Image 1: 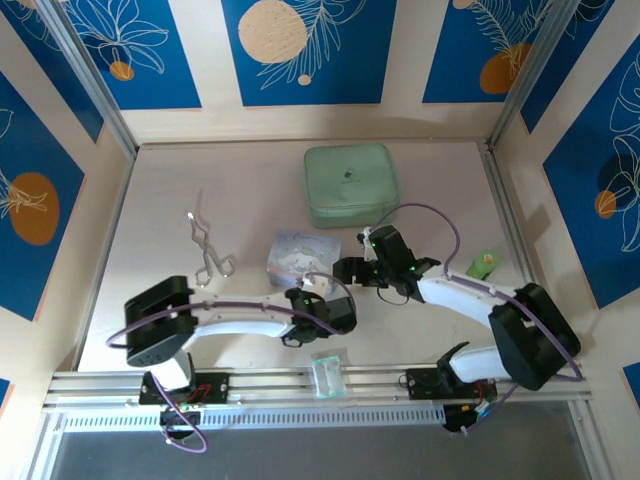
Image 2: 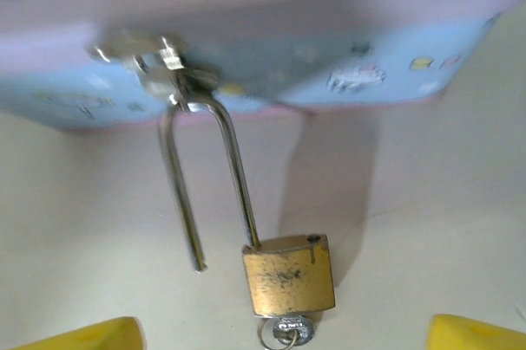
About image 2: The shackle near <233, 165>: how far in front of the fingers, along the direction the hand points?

Approximately 4.0 cm

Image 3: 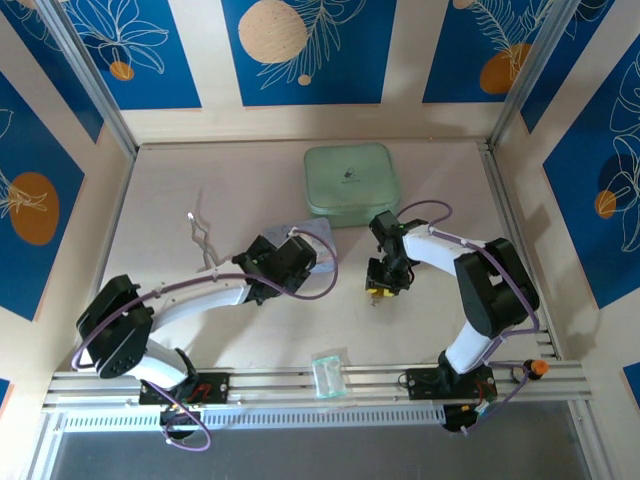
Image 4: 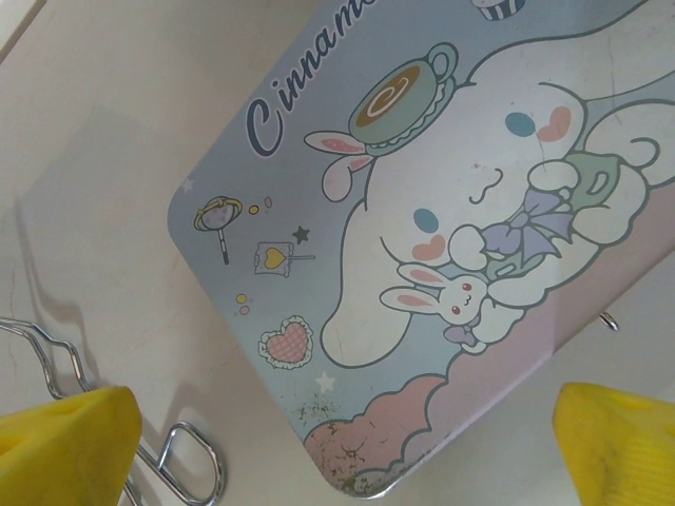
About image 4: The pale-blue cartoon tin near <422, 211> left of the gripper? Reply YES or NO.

NO

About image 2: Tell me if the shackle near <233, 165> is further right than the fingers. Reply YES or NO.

NO

